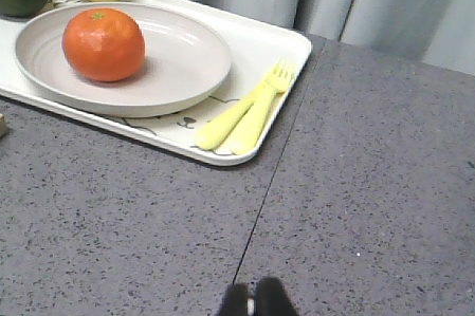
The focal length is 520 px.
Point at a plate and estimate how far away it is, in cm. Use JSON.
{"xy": [186, 63], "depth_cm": 54.0}
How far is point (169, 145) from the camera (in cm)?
41.6
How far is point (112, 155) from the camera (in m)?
0.413
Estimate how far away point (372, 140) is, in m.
0.488
